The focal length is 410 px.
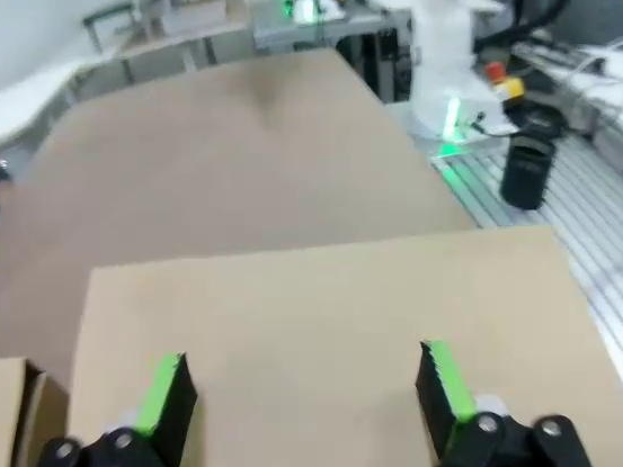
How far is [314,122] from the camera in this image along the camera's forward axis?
0.545 metres

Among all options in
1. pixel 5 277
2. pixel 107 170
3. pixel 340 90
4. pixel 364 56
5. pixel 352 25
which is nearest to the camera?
pixel 5 277

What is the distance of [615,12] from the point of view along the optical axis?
202.6 cm

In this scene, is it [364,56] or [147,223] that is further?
[364,56]

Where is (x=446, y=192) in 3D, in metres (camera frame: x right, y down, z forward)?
(0.140, -0.043, 0.408)

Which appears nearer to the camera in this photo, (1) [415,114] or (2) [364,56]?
(1) [415,114]

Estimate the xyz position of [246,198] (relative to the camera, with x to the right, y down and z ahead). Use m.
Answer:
(-0.069, -0.037, 0.426)

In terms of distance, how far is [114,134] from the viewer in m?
0.592

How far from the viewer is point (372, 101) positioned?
58.3cm

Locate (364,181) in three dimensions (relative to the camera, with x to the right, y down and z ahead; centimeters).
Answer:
(5.7, -5.5, 43.3)

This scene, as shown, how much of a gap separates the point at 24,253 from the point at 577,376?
51.6 centimetres

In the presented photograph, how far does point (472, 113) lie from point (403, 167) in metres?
0.364

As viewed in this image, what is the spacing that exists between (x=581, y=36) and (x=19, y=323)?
11.822ft

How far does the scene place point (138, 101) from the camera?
0.689 meters

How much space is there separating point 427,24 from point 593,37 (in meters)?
2.841

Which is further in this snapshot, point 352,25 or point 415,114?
point 352,25

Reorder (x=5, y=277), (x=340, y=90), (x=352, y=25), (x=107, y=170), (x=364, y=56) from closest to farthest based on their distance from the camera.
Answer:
(x=5, y=277)
(x=107, y=170)
(x=340, y=90)
(x=352, y=25)
(x=364, y=56)

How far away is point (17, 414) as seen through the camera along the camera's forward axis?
150 mm

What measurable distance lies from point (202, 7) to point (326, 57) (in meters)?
1.050

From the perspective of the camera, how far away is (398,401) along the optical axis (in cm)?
15.3

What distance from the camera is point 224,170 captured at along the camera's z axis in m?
0.472

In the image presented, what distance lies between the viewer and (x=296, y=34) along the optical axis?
59.95 inches

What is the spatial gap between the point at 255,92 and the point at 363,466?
0.610 meters
